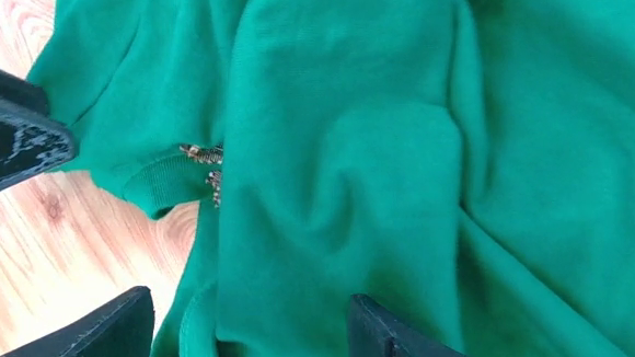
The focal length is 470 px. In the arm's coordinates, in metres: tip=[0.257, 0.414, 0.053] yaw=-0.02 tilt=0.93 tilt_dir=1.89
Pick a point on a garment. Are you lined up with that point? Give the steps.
Garment: at (473, 129)
Going straight down, the gripper lands at: (248, 299)
Error right in the picture ≈ 0.065 m
Error up in the picture ≈ 0.050 m
Picture right, in the arm's axes = (cos(yaw), sin(yaw)) = (cos(-0.02), sin(-0.02)) = (1.000, -0.020)
Picture up, in the arm's axes = (-sin(yaw), cos(yaw)) = (0.020, 1.000)
Move = error right · picture right + error up · picture up = 0.065 · (1.000, -0.020) + 0.050 · (0.020, 1.000) = (0.066, 0.049) m
Target = tip + move = (0.257, 0.414) + (0.066, 0.049) = (0.323, 0.463) m
Distance to move = √(0.066² + 0.049²) = 0.082 m
Lined up (within 0.02 m)? 0.082 ≥ 0.02, so no
